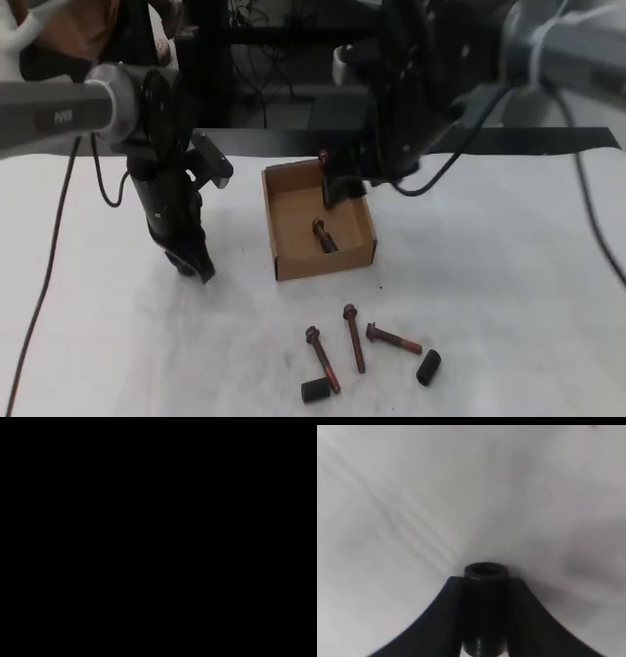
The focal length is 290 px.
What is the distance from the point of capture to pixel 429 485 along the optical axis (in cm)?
12.4

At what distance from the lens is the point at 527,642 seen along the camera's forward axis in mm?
76

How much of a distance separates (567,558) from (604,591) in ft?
0.072

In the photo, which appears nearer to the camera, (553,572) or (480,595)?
(480,595)

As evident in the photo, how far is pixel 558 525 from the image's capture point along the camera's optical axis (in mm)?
121

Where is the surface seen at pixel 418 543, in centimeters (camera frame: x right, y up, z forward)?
(-2.4, -0.1, 13.2)

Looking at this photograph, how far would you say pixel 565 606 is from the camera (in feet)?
0.429

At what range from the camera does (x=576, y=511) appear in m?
0.118

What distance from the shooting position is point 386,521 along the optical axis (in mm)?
131

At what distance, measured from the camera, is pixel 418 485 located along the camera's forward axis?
124 millimetres

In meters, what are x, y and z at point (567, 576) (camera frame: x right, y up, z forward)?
(0.042, -0.016, 0.127)

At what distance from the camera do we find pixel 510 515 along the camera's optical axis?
4.83 inches

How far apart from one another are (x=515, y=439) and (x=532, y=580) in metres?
0.062

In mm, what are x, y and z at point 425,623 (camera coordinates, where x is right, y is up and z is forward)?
(-13, -23, 82)

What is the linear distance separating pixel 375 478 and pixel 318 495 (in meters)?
0.028

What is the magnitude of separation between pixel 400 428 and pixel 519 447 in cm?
5.0

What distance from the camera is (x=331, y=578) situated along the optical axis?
0.142 m

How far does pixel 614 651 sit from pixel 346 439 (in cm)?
15.2
